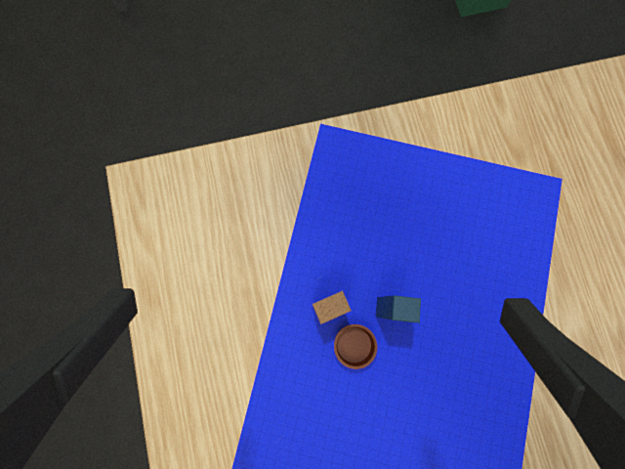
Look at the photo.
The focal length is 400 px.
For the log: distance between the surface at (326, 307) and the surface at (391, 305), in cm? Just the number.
5.2

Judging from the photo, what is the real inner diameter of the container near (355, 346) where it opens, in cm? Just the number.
3.6

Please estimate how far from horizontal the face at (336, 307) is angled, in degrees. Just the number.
0

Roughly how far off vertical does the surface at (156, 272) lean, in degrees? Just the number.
90

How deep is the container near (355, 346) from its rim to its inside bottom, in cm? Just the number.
1.4

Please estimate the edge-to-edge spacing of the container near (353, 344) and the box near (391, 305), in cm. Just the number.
1.4

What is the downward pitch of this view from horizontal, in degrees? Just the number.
80

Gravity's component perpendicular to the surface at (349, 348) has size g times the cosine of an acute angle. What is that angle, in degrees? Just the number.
0

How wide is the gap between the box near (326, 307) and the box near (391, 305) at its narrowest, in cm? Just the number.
3.1

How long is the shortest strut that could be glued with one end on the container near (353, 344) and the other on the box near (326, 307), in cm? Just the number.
1.4

